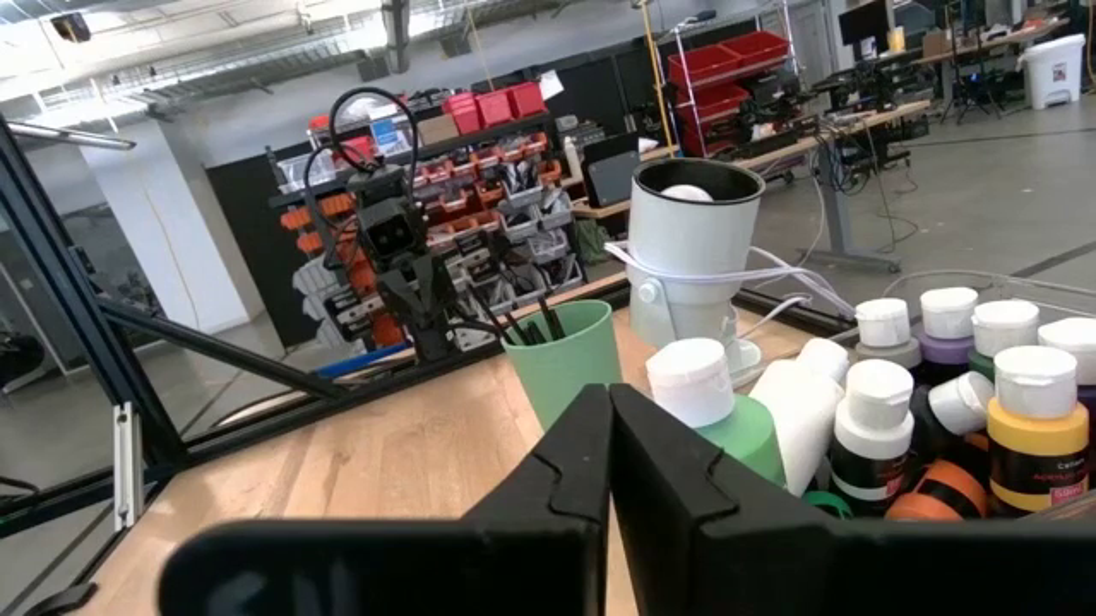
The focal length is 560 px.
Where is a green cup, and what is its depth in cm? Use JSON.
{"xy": [572, 361], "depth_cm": 38.9}
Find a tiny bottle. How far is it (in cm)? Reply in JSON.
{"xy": [946, 336], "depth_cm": 30.6}
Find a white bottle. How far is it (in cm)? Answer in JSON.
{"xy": [874, 426], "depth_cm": 26.7}
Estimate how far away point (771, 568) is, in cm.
4.3
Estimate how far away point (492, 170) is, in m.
2.236
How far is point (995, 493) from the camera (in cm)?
26.1
